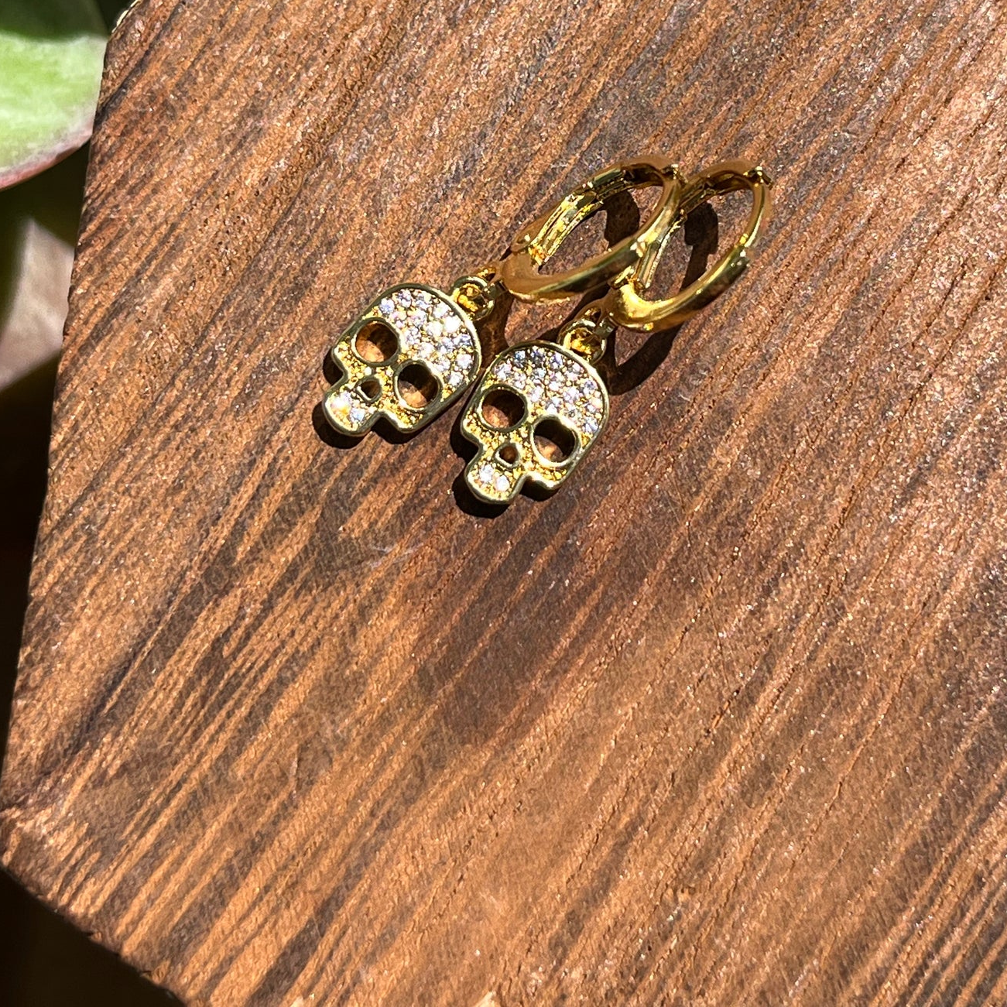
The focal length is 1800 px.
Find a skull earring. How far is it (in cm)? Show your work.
Pixel: (443, 326)
Edges: (323, 412), (679, 173)
Size in the image = √((679 − 323)² + (412 − 173)²) = 429 px
Actual size ≈ 2.9 cm
Distance = focal length × actual size ÷ size in the image = 1800 × 2.9 ÷ 429 = 12.2 cm
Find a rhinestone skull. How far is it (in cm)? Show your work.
Pixel: (402, 361)
Edges: (333, 424), (460, 308)
Size in the image = √((460 − 333)² + (424 − 308)²) = 172 px
Actual size ≈ 1.2 cm
Distance = focal length × actual size ÷ size in the image = 1800 × 1.2 ÷ 172 = 12.6 cm
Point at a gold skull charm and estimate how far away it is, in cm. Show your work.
Pixel: (531, 419)
Edges: (477, 497), (577, 355)
Size in the image = √((577 − 477)² + (497 − 355)²) = 174 px
Actual size ≈ 1.2 cm
Distance = focal length × actual size ÷ size in the image = 1800 × 1.2 ÷ 174 = 12.4 cm
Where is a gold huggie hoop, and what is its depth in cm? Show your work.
Pixel: (580, 210)
Edges: (505, 289), (680, 173)
Size in the image = √((680 − 505)² + (289 − 173)²) = 210 px
Actual size ≈ 1.4 cm
Distance = focal length × actual size ÷ size in the image = 1800 × 1.4 ÷ 210 = 12.0 cm
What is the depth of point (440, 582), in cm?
12.0
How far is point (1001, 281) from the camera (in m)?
0.12
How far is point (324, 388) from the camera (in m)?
0.12
